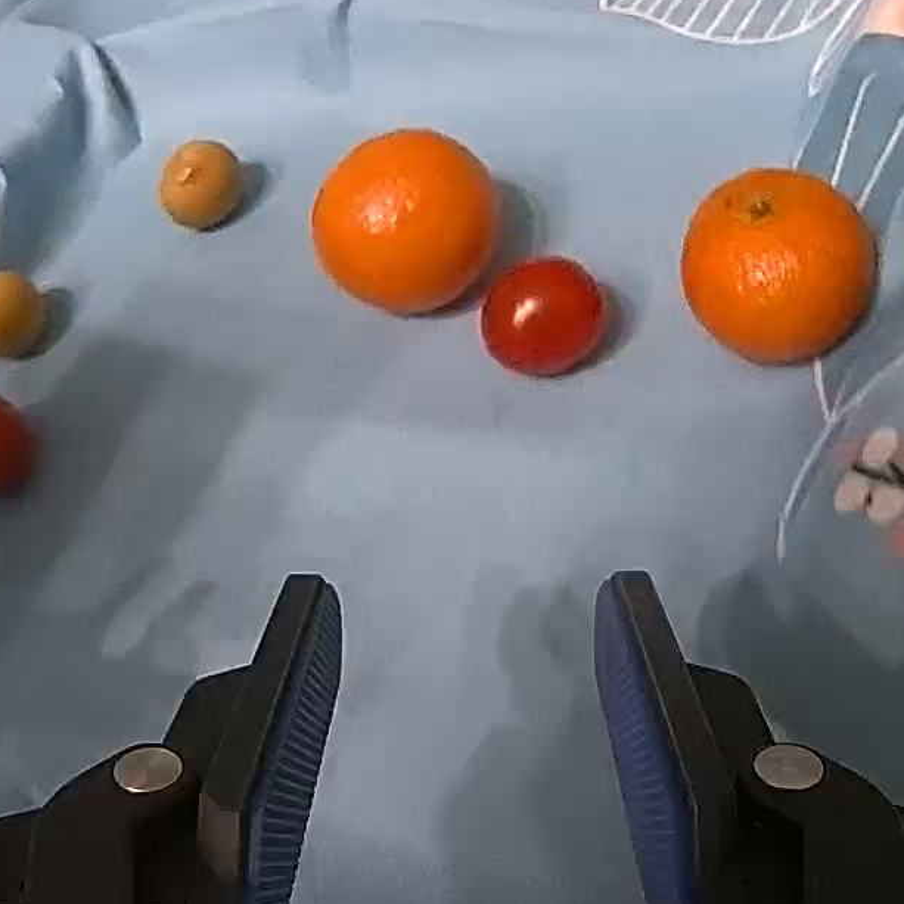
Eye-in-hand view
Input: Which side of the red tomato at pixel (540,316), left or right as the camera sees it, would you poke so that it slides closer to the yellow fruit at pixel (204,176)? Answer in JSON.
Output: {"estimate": "right"}
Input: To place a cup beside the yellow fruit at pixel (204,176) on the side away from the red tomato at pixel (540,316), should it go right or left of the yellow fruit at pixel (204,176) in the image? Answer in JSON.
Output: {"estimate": "left"}
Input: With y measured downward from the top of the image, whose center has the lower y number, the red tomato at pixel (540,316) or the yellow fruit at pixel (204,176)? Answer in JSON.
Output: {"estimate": "the yellow fruit"}
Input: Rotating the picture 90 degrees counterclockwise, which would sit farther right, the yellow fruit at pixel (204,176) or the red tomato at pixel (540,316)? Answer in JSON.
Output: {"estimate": "the red tomato"}
